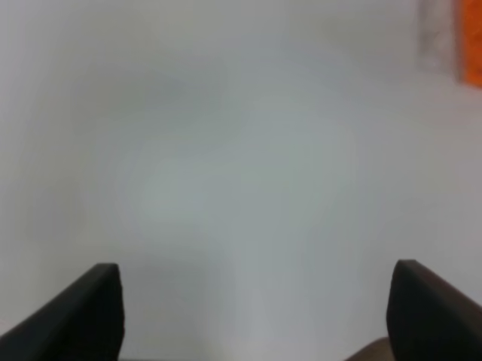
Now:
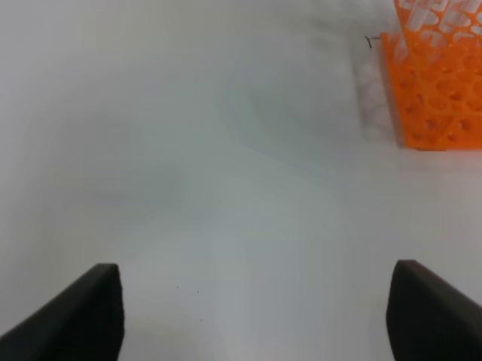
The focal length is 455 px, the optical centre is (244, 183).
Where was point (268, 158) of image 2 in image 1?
[312, 87]
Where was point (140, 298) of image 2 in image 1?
[161, 241]
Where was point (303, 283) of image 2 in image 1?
[341, 238]
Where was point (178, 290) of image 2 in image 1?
[202, 235]
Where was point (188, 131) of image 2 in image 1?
[222, 49]
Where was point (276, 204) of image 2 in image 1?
[317, 144]
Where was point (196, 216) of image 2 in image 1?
[226, 152]
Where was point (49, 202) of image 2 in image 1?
[63, 124]
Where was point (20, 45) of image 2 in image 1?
out of view
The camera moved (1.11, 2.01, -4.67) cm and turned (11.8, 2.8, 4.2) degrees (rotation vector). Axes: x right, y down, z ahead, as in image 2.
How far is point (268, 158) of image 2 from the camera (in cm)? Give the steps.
In image 1: (312, 87)
Lens distortion: small
With the camera's turn undone = (312, 87) rotated by (-11.8, -2.8, -4.2) degrees = (284, 179)
Disparity in y = 179 - 158 = 21 px
Pixels from centre = 179 - 183 = -4 px
Depth = (focal length * move down - pixels from centre * move ahead) / disparity = (455 * 2.01 - (-4) * (-4.67)) / 21 = (914.55 - 18.68) / 21 = 895.87 / 21 = 42.7 cm
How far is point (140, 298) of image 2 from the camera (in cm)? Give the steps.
In image 1: (161, 241)
Lens distortion: small
With the camera's turn undone = (161, 241) rotated by (-11.8, -2.8, -4.2) degrees = (141, 349)
Disparity in y = 349 - 298 = 51 px
Pixels from centre = 349 - 183 = 166 px
Depth = (focal length * move down - pixels from centre * move ahead) / disparity = (455 * 2.01 - 166 * (-4.67)) / 51 = (914.55 - (-775.22)) / 51 = 1689.77 / 51 = 33.1 cm
